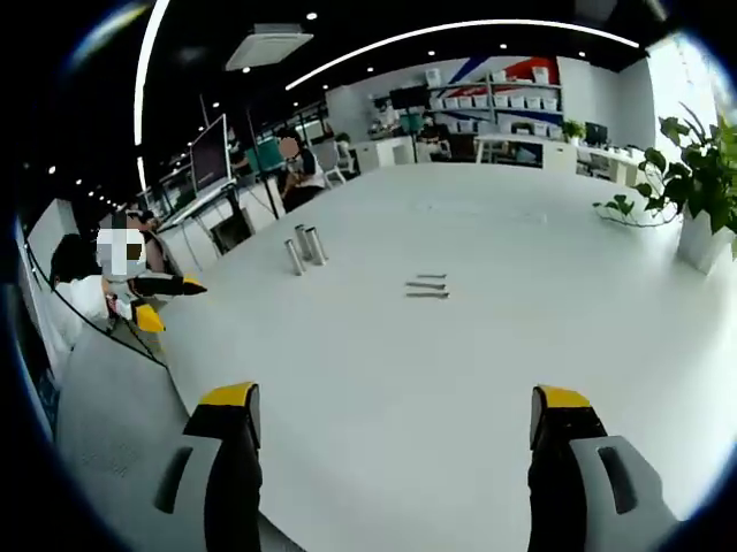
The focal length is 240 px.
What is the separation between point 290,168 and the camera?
2278 mm

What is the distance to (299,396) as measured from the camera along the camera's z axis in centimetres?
20.9

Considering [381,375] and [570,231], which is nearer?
[381,375]

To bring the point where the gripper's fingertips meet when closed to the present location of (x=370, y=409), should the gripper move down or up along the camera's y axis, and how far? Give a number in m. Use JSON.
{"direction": "down", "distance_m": 0.049}

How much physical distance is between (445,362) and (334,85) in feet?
20.597

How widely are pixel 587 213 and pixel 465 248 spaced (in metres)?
0.374

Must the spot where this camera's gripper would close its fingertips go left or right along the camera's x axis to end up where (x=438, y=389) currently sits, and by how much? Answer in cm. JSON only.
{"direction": "right", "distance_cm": 4.3}

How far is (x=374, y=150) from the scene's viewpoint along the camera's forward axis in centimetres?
320.3

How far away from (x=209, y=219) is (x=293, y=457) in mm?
2179

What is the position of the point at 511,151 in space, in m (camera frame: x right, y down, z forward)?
(2.471, -2.518, 3.760)

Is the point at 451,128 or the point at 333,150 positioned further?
the point at 451,128

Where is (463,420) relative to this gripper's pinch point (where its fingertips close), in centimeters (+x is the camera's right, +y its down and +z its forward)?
(5.9, 5.0, 3.9)

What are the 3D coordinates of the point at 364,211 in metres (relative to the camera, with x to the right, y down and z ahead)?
(-0.050, -0.179, 0.604)

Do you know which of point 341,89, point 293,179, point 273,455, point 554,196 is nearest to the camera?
point 273,455

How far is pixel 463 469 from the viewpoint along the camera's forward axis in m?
0.131

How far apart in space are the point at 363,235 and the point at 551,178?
0.709 m

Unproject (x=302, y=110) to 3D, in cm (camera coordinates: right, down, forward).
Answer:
(-188.3, -392.1, 437.3)

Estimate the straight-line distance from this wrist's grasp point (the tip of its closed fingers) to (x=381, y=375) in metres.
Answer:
0.095

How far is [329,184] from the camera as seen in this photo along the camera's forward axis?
2.504m

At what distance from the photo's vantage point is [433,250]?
1.260 ft

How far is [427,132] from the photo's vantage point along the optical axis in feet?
12.966

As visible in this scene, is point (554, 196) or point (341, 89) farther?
point (341, 89)

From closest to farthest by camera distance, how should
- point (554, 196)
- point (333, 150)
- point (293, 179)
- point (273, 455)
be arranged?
point (273, 455) < point (554, 196) < point (293, 179) < point (333, 150)

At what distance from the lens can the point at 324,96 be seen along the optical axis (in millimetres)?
4352

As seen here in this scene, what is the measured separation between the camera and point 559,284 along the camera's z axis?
26.1 centimetres

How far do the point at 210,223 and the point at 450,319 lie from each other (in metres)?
2.184

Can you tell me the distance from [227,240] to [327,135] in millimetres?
4093
